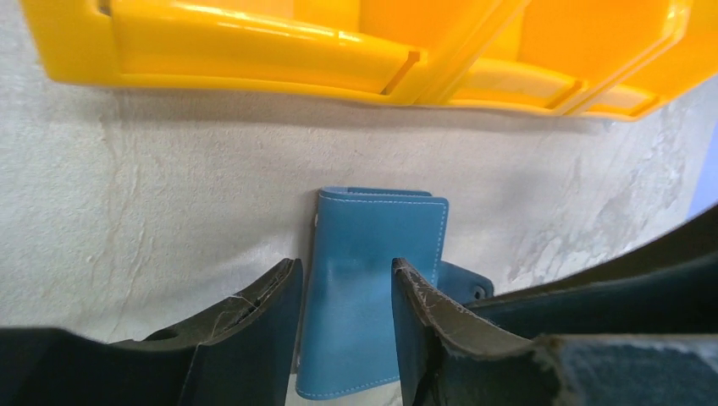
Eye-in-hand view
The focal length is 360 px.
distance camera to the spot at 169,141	13.3 centimeters
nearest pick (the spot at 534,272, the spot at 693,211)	the spot at 534,272
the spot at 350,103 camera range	17.2 centimeters
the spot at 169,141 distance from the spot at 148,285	5.6 centimeters
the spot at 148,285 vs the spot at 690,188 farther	the spot at 690,188
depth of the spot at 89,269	12.8 centimeters
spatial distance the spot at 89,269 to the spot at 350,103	12.4 centimeters
